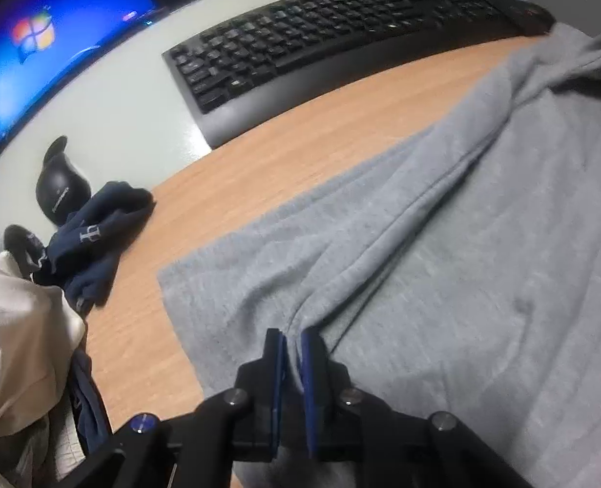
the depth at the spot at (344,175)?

Around 17.6 centimetres.

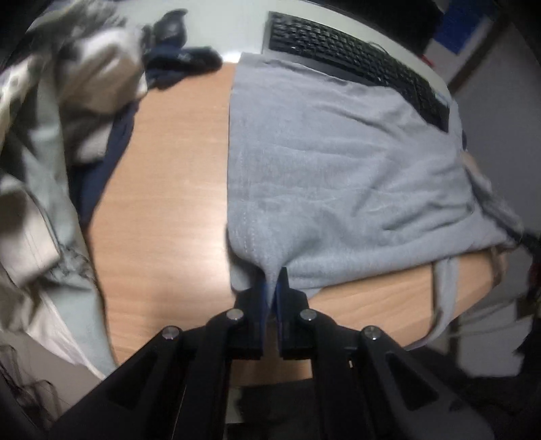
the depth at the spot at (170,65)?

Around 18.6 centimetres.

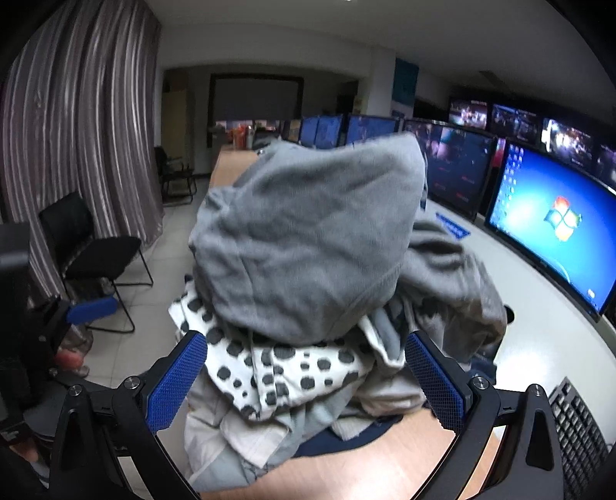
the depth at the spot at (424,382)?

Around 7.5 centimetres.

